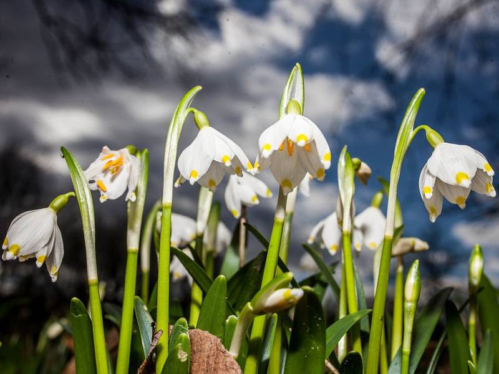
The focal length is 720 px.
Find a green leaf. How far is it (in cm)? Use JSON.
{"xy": [214, 308], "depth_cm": 24.6}
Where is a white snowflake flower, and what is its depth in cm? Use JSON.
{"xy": [454, 177], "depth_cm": 23.6}
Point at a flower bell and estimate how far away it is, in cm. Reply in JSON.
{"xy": [291, 154], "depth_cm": 23.1}
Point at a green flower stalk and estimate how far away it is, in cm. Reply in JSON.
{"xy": [347, 239], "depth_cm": 28.0}
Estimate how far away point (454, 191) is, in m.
0.25
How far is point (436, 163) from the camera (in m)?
0.24
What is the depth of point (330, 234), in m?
0.34
